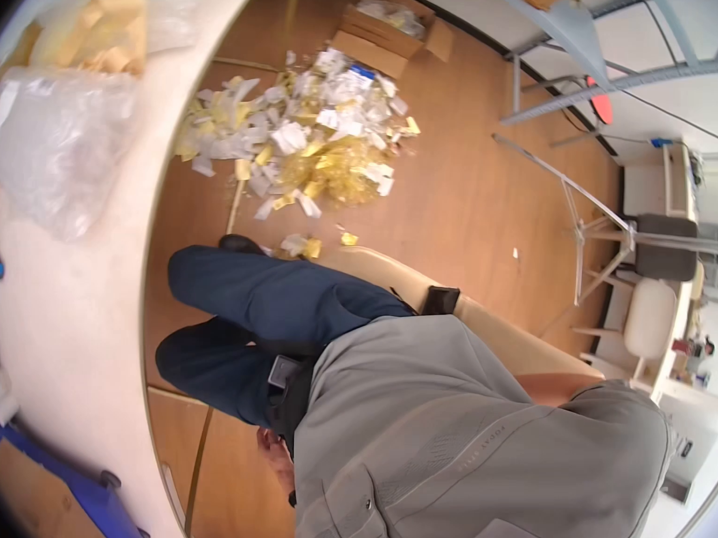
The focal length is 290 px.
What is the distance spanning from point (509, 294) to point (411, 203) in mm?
723

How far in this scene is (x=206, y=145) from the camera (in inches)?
33.47

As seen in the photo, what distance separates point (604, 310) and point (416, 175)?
6.080 feet

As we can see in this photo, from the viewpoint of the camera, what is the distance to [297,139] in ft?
2.683

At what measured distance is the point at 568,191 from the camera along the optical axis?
107.0cm

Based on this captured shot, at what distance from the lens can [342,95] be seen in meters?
0.774

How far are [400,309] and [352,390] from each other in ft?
0.634

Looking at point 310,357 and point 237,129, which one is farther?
point 237,129

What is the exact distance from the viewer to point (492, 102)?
1.132 metres

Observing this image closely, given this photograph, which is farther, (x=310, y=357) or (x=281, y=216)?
(x=281, y=216)

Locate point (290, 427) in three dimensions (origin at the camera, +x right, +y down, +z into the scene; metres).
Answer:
(-0.108, 0.241, 0.382)

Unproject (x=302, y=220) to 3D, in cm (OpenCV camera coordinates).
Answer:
(-20.6, -17.5, 101.5)

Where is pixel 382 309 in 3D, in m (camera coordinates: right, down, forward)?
(0.040, 0.070, 0.492)

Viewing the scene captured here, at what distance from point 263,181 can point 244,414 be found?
740mm

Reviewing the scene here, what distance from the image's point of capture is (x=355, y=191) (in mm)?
943

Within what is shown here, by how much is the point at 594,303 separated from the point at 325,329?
1.988 m

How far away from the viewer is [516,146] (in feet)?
3.936

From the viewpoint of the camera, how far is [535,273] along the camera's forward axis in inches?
53.33

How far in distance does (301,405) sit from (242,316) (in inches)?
7.71

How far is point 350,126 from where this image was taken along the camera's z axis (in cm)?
80.2
